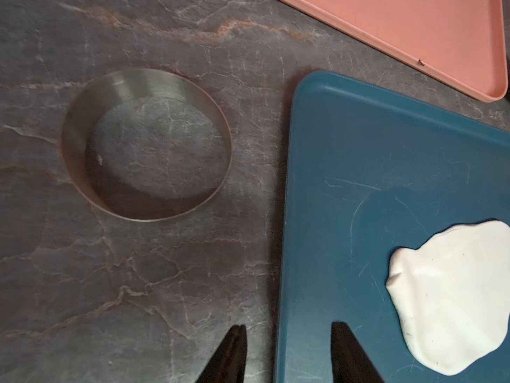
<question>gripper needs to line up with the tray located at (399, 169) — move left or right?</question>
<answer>right</answer>
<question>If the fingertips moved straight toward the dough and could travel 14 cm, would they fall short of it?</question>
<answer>Yes</answer>
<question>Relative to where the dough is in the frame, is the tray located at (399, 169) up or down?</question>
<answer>up</answer>
